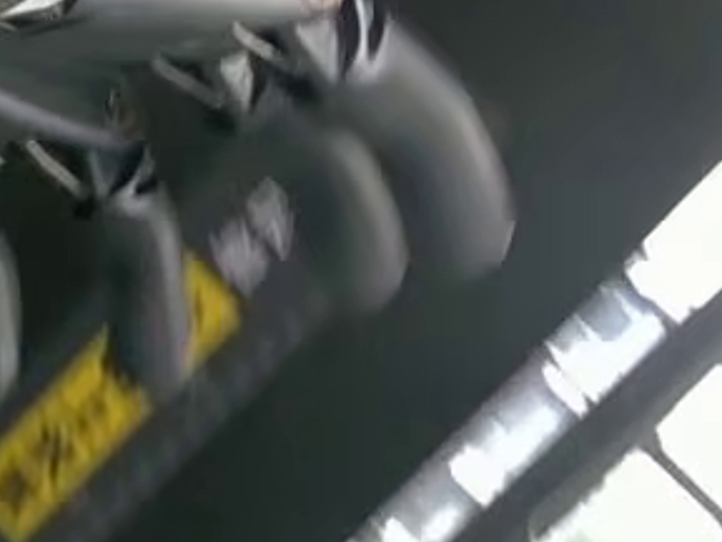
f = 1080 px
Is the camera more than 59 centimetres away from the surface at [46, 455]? no
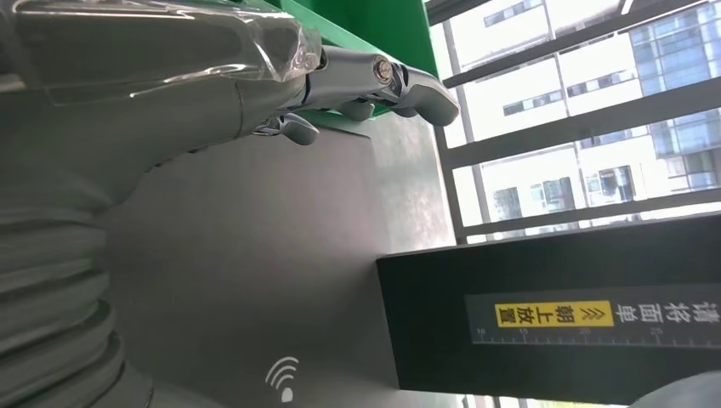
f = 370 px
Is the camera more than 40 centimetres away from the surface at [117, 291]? no
